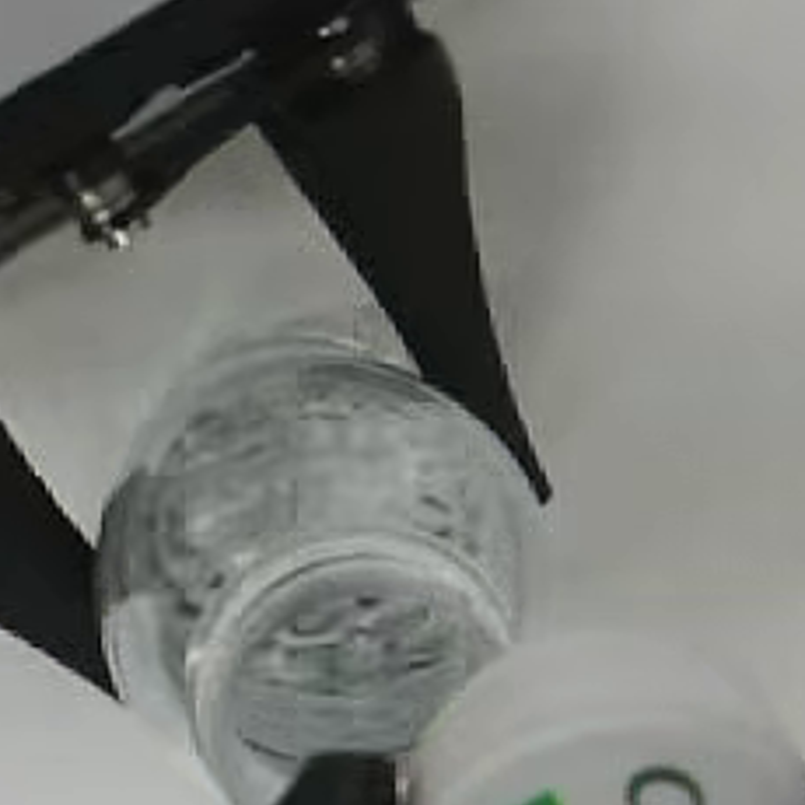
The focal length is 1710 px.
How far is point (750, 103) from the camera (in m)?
0.337
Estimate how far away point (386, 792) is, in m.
0.110
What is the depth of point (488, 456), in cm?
22.6
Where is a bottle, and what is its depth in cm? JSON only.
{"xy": [341, 572], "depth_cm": 15.8}
